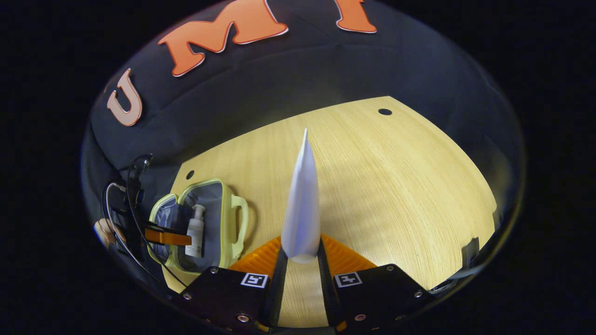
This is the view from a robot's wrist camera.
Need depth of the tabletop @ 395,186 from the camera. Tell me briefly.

About 29.4 cm.

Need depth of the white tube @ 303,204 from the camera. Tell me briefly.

About 11.5 cm.

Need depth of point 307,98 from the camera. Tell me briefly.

About 50.3 cm.

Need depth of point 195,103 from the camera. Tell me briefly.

About 37.4 cm.

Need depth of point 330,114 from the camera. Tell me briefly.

About 52.8 cm.

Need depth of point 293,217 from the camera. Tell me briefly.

About 11.4 cm.

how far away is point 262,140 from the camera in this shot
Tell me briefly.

Roughly 53.2 cm from the viewpoint.

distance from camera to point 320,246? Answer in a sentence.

It's about 12.2 cm away.

